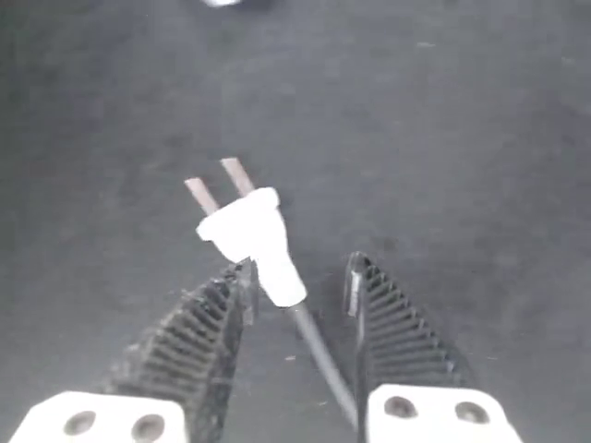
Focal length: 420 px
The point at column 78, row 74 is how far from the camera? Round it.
I'd estimate 5 inches.
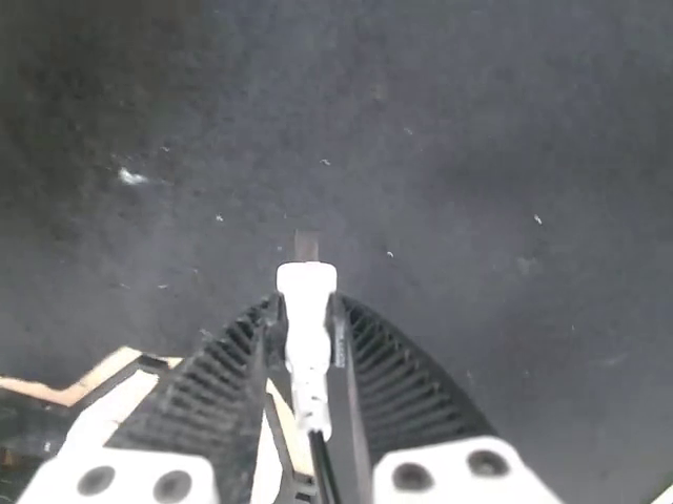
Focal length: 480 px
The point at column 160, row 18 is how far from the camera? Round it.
I'd estimate 6 inches.
